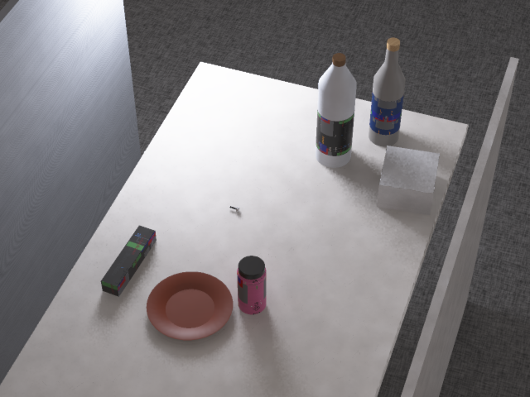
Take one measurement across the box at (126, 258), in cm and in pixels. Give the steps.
Actual span: about 5.0 cm
Edges: (119, 254), (138, 266)
Span in the image = sqrt((138 - 119)^2 + (266 - 254)^2) = 22 px
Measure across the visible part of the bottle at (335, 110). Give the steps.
Actual span: about 8.5 cm
Edges: (317, 109), (353, 111)
Span in the image = sqrt((353 - 317)^2 + (111 - 109)^2) = 36 px
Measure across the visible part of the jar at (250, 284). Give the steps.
Actual span: about 5.9 cm
Edges: (238, 284), (266, 284)
Span in the image = 266 - 238 = 28 px
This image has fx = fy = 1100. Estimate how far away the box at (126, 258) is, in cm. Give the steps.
Depth = focal length * actual span / span in the image = 1100 * 5.0 / 22 = 250.0 cm
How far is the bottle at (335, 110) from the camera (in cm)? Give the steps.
Depth = focal length * actual span / span in the image = 1100 * 8.5 / 36 = 259.7 cm
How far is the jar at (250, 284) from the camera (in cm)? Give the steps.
Depth = focal length * actual span / span in the image = 1100 * 5.9 / 28 = 231.8 cm
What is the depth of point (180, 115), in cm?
282.4
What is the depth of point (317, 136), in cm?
265.9
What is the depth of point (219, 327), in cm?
234.3
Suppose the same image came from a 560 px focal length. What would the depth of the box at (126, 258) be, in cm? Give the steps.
Depth = focal length * actual span / span in the image = 560 * 5.0 / 22 = 127.3 cm
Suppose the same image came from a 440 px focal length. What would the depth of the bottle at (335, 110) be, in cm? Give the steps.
Depth = focal length * actual span / span in the image = 440 * 8.5 / 36 = 103.9 cm
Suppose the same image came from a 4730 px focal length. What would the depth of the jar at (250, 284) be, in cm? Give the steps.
Depth = focal length * actual span / span in the image = 4730 * 5.9 / 28 = 996.7 cm
